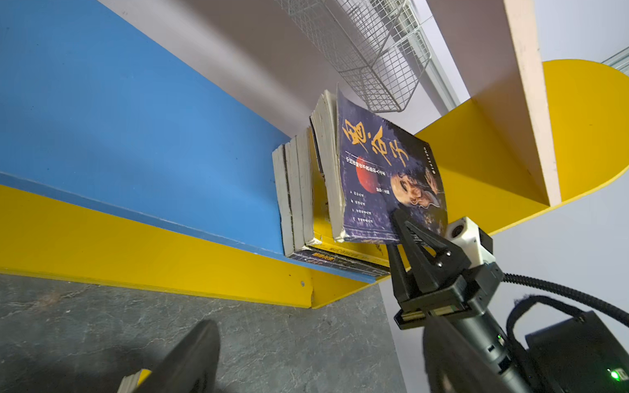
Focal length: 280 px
Input: Tell me how much more distant point [551, 155] is than point [38, 67]. Use mm.
Output: 52
Input: Tell me how much more distant point [586, 33] is than point [594, 339]. Use mm.
Output: 366
Input: Tell me how much more distant point [339, 380] is than point [10, 35]. Use mm.
Output: 318
Input: What depth would a depth sensor at the camera report for point [276, 212] (mm)?
Output: 338
Input: Estimate how far point [586, 33] lies from point [10, 35] in the physical scene. Use mm.
Output: 939
Input: how far apart point [38, 67] and point [339, 380]
Use mm.
Output: 554
